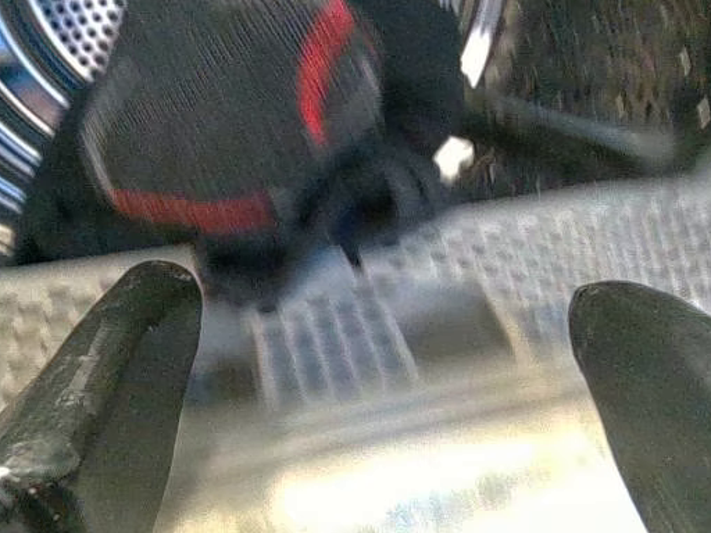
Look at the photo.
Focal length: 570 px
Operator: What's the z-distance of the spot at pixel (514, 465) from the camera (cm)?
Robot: Depth: 12.5 centimetres.
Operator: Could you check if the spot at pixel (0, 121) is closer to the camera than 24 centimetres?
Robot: No
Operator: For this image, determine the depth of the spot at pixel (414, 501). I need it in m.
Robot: The spot at pixel (414, 501) sits about 0.119 metres away.
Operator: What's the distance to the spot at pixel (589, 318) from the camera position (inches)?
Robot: Approximately 3.7 inches.
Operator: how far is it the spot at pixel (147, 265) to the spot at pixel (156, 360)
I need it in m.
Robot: About 0.026 metres, straight-line.
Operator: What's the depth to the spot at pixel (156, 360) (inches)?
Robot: Estimated at 2.9 inches.
